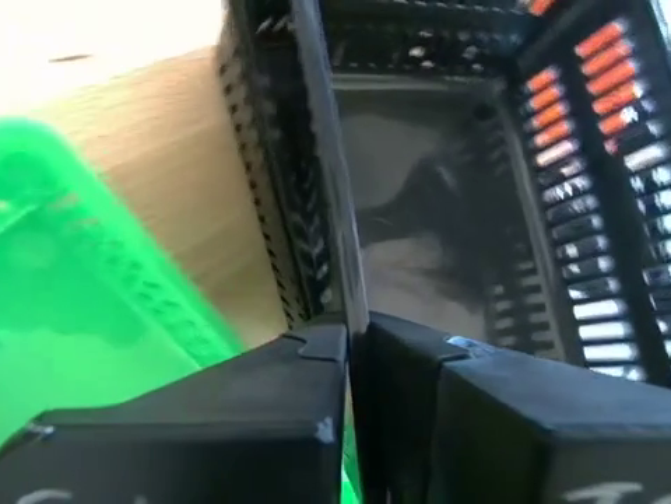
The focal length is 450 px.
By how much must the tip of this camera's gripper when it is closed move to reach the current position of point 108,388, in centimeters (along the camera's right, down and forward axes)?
(-9.4, 3.5, 6.6)

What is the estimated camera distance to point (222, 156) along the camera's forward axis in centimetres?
19.3

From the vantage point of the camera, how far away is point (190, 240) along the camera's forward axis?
192 mm

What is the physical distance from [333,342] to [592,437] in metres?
0.039

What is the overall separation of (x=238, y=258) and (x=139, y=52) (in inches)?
7.22

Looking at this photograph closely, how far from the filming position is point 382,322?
8.8 cm

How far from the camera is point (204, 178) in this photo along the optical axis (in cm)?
19.0

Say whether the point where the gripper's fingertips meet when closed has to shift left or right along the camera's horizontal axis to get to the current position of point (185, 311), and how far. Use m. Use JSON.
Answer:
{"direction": "left", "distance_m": 0.048}

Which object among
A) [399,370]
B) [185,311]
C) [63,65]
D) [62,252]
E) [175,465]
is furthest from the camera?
[63,65]

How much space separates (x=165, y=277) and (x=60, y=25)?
239mm

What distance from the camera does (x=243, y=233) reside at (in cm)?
20.5

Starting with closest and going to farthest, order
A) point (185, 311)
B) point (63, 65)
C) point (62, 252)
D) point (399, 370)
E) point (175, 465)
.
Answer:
point (175, 465) < point (399, 370) < point (185, 311) < point (62, 252) < point (63, 65)

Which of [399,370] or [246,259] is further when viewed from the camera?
[246,259]

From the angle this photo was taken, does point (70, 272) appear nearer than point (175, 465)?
No

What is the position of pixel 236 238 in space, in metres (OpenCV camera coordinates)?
(-0.045, -0.006, 0.204)

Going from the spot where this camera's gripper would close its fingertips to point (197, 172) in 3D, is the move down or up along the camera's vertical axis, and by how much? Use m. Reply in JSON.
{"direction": "up", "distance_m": 0.053}

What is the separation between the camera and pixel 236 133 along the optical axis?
0.189m

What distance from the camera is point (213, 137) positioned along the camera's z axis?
0.620 feet

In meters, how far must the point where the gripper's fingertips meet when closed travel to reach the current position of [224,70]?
0.122

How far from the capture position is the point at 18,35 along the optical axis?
25.5cm

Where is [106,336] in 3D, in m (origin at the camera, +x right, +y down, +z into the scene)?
(-0.092, 0.034, 0.175)

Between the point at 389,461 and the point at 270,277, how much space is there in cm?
15.1

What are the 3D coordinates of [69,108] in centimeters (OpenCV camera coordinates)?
(-9.6, -5.2, 15.6)

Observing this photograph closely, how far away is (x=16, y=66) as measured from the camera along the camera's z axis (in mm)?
257

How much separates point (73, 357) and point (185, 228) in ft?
0.220

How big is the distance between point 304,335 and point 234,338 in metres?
0.071

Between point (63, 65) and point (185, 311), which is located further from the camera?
point (63, 65)
